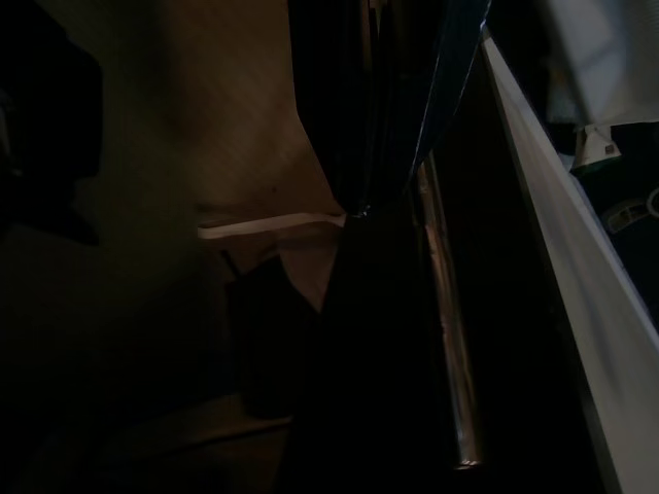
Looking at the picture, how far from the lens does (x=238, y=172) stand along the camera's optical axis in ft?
2.94

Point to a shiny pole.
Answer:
(451, 331)

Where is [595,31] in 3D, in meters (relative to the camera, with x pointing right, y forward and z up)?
(0.391, 0.592, 0.317)

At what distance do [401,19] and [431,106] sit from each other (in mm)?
15

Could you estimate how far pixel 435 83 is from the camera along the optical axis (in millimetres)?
69

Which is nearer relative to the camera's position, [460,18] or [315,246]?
[460,18]

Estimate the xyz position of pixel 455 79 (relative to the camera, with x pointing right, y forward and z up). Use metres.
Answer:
(0.022, 0.070, 0.029)

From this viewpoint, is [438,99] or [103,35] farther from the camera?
[103,35]

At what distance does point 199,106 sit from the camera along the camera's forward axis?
83.1 centimetres

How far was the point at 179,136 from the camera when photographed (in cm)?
87.2

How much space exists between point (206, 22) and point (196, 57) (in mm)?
66

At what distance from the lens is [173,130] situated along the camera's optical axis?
86.5 cm

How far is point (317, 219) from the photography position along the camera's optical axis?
2.462ft

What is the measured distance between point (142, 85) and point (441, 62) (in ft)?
2.98

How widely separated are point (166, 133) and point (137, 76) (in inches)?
4.66

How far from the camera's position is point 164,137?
877 mm

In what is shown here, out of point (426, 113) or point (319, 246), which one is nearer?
point (426, 113)

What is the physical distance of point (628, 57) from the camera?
601 mm
